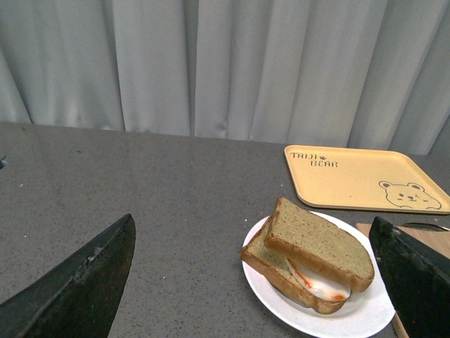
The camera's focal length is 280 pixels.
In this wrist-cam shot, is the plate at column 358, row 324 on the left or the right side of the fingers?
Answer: Right.
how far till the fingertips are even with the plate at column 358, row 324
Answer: Approx. 11.1 centimeters.
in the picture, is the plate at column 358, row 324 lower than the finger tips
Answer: Yes.
